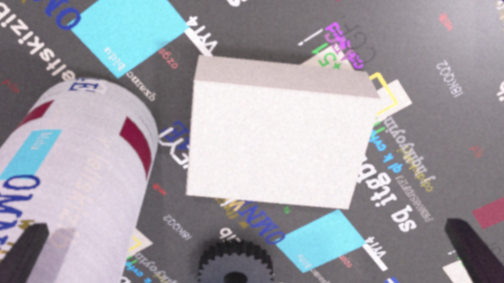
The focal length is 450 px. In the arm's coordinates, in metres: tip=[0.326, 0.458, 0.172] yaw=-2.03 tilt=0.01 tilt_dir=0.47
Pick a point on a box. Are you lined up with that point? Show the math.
Box: at (279, 132)
Where the gripper would land: (243, 55)
Error right in the image: about 0.016 m
Error up in the image: about -0.026 m
Image right, in the arm's axes = (cos(yaw), sin(yaw)) = (cos(-2.03), sin(-2.03)) = (-0.443, -0.896)
Image up, in the arm's axes = (-sin(yaw), cos(yaw)) = (0.896, -0.443)
Move = error right * image right + error up * image up = 0.016 * (-0.443, -0.896) + (-0.026) * (0.896, -0.443) = (-0.030, -0.003) m
Goal = tip + move = (0.326, 0.458) + (-0.030, -0.003) = (0.296, 0.455) m
Length of the move = sqrt((-0.030)^2 + (-0.003)^2) = 0.030 m
Lined up (within 0.02 m)? 0.030 >= 0.02, so no
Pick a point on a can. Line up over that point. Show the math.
Can: at (58, 183)
Where the gripper would land: (243, 55)
Error right in the image: about -0.066 m
Error up in the image: about -0.011 m
Image right, in the arm's axes = (cos(yaw), sin(yaw)) = (cos(-2.03), sin(-2.03)) = (-0.443, -0.896)
Image up, in the arm's axes = (-sin(yaw), cos(yaw)) = (0.896, -0.443)
Move = error right * image right + error up * image up = -0.066 * (-0.443, -0.896) + (-0.011) * (0.896, -0.443) = (0.019, 0.064) m
Goal = tip + move = (0.326, 0.458) + (0.019, 0.064) = (0.345, 0.522) m
Length of the move = sqrt(0.019^2 + 0.064^2) = 0.067 m
Lined up before moving (within 0.02 m)? 0.067 >= 0.02, so no
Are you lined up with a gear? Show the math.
Gear: at (236, 261)
Where the gripper would land: (243, 55)
Error right in the image: about -0.006 m
Error up in the image: about -0.131 m
Image right, in the arm's axes = (cos(yaw), sin(yaw)) = (cos(-2.03), sin(-2.03)) = (-0.443, -0.896)
Image up, in the arm's axes = (-sin(yaw), cos(yaw)) = (0.896, -0.443)
Move = error right * image right + error up * image up = -0.006 * (-0.443, -0.896) + (-0.131) * (0.896, -0.443) = (-0.115, 0.063) m
Goal = tip + move = (0.326, 0.458) + (-0.115, 0.063) = (0.211, 0.521) m
Length of the move = sqrt((-0.115)^2 + 0.063^2) = 0.131 m
Lined up (within 0.02 m)? 0.131 >= 0.02, so no
